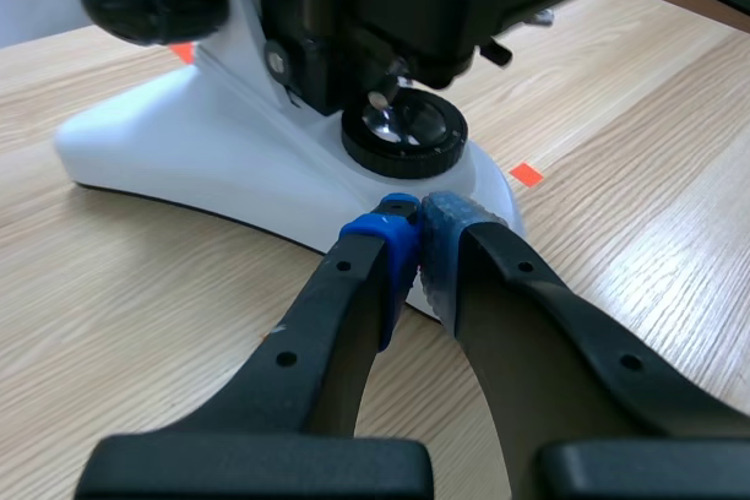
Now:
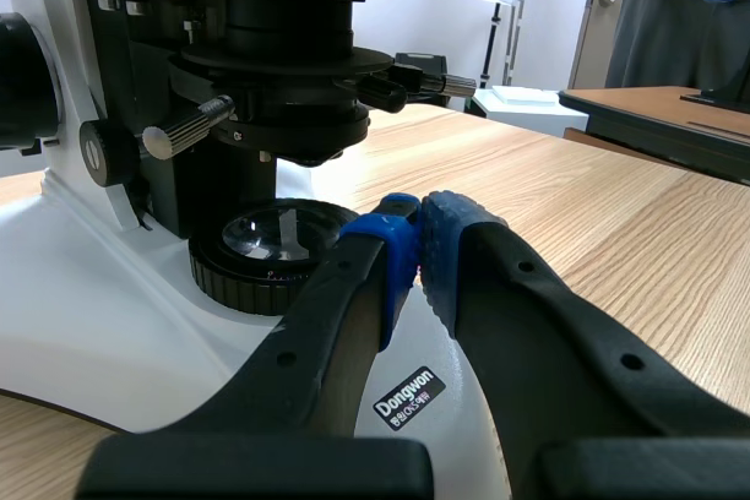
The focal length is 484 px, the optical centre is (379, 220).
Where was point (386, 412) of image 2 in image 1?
hidden
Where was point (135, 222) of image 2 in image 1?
[288, 101]
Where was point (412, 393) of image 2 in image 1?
hidden
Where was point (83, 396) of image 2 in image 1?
[267, 218]
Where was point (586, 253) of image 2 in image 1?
[616, 116]
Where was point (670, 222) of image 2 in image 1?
[700, 88]
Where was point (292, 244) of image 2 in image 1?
[408, 128]
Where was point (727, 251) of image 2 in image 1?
[741, 120]
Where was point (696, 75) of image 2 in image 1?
out of view
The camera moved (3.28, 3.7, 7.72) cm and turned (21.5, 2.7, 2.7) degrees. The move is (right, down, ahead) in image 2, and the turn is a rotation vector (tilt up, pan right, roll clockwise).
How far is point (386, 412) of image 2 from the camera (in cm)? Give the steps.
In image 1: hidden, so can't triangulate
Depth by eye ≈ 13.7 cm
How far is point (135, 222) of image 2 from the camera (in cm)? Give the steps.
In image 1: (288, 101)
Lens distortion: small
Without the rotation = (288, 101) rotated by (-21.5, -2.7, -2.7) degrees = (265, 290)
Shift in x = 265 − 135 = 130 px
Pixels from centre = 265 − 379 = -114 px
Depth = (focal length × move right − pixels from centre × move ahead) ÷ shift = (484 × 3.28 − (-114) × 7.72) ÷ 130 = (1587.52 − (-880.08)) ÷ 130 = 2467.6 ÷ 130 = 19.0 cm
